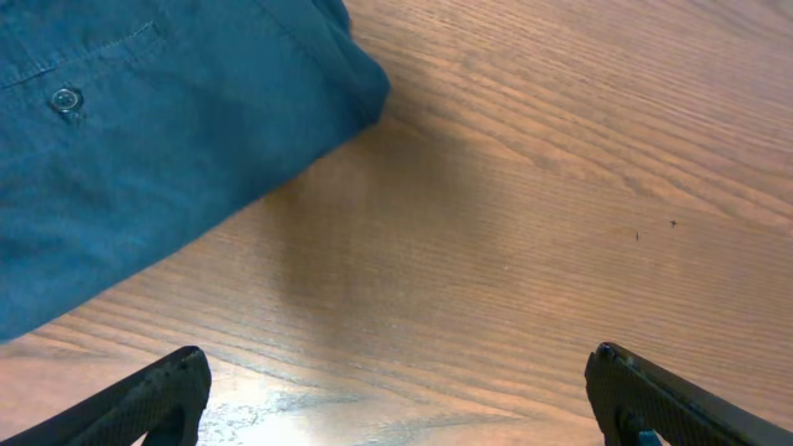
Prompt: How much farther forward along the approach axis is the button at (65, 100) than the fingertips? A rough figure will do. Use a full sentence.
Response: The axial distance from the jaws to the button at (65, 100) is 6 inches.

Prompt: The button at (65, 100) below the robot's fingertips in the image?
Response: No.

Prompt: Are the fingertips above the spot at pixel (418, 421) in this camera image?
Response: Yes.

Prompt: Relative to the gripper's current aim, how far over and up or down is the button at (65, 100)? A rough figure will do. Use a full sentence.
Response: To aim the arm at the button at (65, 100), jog it 7 inches to the left and 1 inch up.

